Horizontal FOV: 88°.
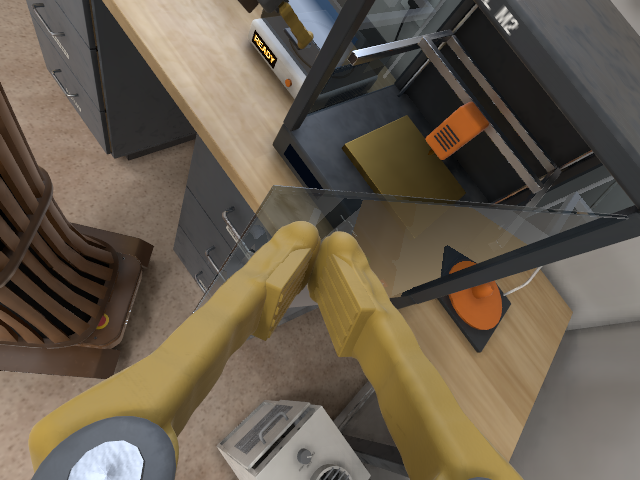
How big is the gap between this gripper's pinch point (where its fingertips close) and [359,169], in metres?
0.516

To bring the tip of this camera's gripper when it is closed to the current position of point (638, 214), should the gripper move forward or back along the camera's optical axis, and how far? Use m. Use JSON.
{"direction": "forward", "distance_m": 0.173}

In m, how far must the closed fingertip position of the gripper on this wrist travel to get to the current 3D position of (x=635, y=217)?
0.346

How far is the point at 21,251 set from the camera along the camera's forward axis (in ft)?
1.928

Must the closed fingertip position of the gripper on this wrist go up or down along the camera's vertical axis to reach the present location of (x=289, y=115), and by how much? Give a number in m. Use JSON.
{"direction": "up", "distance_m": 0.221}

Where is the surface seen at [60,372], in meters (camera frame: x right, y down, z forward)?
(-0.744, 0.380, 0.952)

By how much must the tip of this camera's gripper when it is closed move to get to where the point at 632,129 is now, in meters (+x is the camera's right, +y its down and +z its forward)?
(0.295, -0.110, 0.175)

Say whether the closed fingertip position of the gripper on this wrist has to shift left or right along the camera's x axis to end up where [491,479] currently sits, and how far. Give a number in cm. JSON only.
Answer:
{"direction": "right", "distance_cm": 3.5}

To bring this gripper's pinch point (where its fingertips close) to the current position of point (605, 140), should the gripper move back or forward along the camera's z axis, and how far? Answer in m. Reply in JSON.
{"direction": "forward", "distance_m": 0.164}

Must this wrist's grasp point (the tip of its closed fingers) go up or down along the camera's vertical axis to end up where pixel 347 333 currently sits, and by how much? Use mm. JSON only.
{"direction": "down", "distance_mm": 23}

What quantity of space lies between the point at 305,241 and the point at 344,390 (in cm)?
147.7

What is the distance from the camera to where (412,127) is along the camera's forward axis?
737mm

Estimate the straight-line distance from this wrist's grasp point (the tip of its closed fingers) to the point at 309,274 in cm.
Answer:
1.1

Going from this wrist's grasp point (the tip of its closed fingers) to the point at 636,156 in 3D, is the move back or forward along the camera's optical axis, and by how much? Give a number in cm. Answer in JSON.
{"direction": "forward", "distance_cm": 15.6}

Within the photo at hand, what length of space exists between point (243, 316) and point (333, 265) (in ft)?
0.133

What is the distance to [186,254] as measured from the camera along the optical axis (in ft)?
3.832

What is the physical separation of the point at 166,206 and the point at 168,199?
35 mm

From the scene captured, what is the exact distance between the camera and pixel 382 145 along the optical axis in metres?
0.668

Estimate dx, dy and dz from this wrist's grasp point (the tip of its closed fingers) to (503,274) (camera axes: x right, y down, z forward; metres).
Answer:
(0.241, 0.039, 0.296)

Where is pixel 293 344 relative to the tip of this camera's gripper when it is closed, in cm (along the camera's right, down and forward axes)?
(-11.1, 43.9, 127.8)
